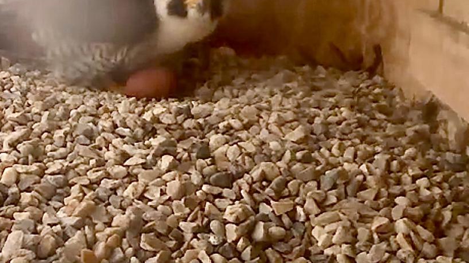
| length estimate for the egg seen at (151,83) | 5.0 centimeters |
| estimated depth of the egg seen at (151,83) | 99.9 centimeters |
